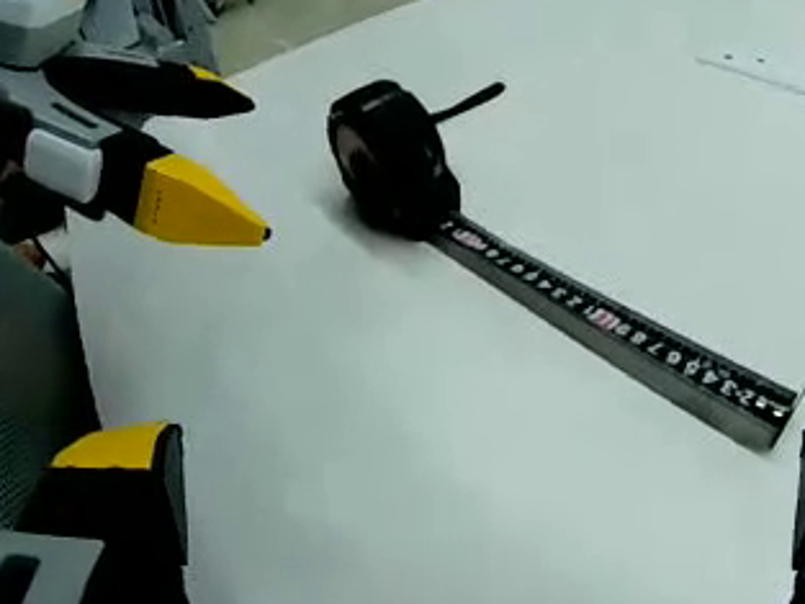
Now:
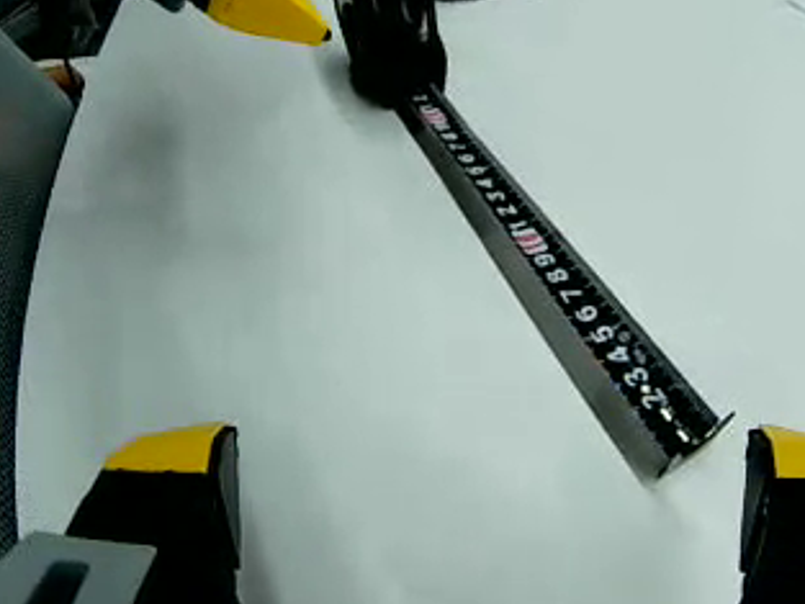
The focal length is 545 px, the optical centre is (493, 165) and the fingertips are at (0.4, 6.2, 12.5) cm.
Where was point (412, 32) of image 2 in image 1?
[429, 169]
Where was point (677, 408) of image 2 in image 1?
[766, 396]
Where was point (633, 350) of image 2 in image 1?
[718, 371]
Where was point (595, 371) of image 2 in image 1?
[695, 394]
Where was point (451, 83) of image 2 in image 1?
[465, 205]
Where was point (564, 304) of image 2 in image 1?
[655, 356]
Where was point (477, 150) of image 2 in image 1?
[521, 259]
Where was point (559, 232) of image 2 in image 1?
[623, 305]
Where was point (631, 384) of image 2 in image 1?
[727, 393]
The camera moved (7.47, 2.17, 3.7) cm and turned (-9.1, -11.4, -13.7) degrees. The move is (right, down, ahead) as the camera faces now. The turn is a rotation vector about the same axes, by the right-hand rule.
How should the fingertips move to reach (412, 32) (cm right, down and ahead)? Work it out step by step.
In image 1: (429, 169)
Lens distortion: small
Without the rotation = (429, 169) rotated by (9.1, 11.4, 13.7) degrees = (548, 80)
Parallax in x = 548 - 412 = 136 px
Pixels from centre = 548 - 493 = 55 px
Depth = (focal length * move right - pixels from centre * move ahead) / parallax = (545 * 7.47 - 55 * 3.7) / 136 = (4071.15 - 203.5) / 136 = 3867.65 / 136 = 28.4 cm
Right of the camera: about -4.3 cm
Down from the camera: about -7.2 cm
From the fingertips = (right, down, depth) - fingertips = (-4.3, -7.2, 28.4) - (0.4, 6.2, 12.5) = (-4.7, -13.4, 15.9) cm
Between the fingers? no
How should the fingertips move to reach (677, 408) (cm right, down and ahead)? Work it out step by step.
In image 1: (766, 396)
Lens distortion: too large to triangulate
Depth by eye: about 15.2 cm
Right of the camera: about 5.8 cm
Down from the camera: about 7.6 cm
From the fingertips = (right, down, depth) - fingertips = (5.8, 7.6, 15.2) - (0.4, 6.2, 12.5) = (5.4, 1.4, 2.7) cm
Between the fingers? no
